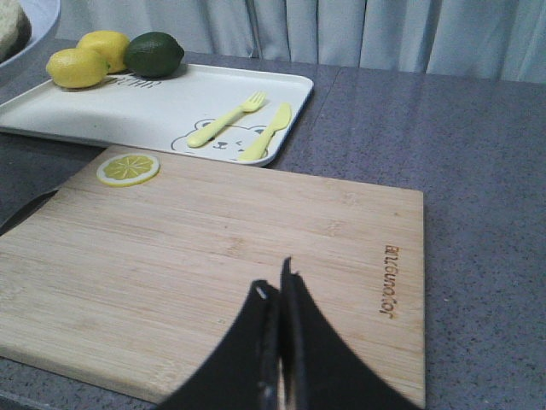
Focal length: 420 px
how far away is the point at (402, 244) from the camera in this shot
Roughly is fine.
0.33 metres

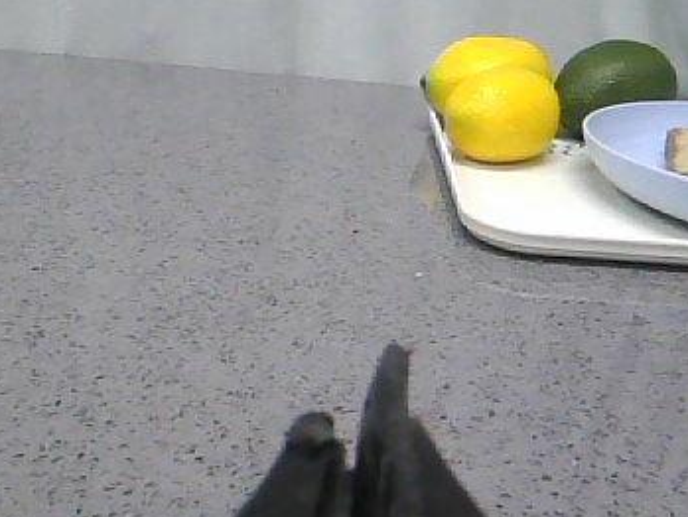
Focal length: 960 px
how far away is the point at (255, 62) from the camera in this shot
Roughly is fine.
0.78 metres

